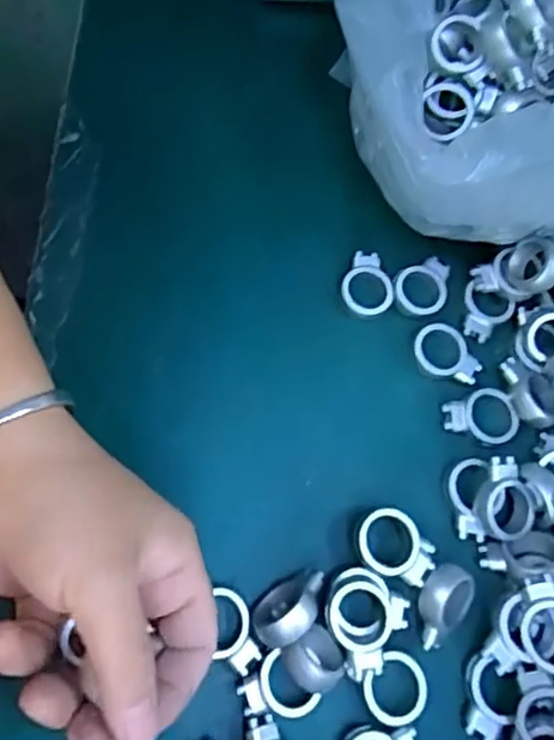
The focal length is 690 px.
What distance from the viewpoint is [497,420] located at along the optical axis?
13.27 inches

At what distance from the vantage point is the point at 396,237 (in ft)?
1.170

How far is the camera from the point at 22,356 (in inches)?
10.14

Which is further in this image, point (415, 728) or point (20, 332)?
point (415, 728)

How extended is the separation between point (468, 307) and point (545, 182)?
3.57 inches

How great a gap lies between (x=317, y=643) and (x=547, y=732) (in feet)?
0.306

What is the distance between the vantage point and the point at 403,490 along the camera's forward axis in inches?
13.07

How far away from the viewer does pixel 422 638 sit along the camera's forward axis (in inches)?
12.27

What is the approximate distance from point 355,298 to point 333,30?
165mm

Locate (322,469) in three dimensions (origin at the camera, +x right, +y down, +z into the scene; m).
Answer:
(0.020, 0.043, 0.329)

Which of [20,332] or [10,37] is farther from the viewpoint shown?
[10,37]

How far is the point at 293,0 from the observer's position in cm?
37.3

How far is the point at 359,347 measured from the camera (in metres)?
0.350

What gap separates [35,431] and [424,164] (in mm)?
176

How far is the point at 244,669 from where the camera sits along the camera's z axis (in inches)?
11.96

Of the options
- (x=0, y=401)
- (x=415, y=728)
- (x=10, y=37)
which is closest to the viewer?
(x=0, y=401)

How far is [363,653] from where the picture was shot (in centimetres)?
30.0

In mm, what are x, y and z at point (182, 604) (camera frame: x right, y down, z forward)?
(-35, 81, 264)

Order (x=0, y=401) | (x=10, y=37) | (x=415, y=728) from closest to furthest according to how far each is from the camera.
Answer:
1. (x=0, y=401)
2. (x=415, y=728)
3. (x=10, y=37)

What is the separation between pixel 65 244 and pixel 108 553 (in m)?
0.172

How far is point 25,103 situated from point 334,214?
4.021ft

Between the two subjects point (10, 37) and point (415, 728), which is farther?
point (10, 37)

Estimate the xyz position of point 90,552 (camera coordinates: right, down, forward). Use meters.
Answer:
(-0.060, 0.056, 0.228)
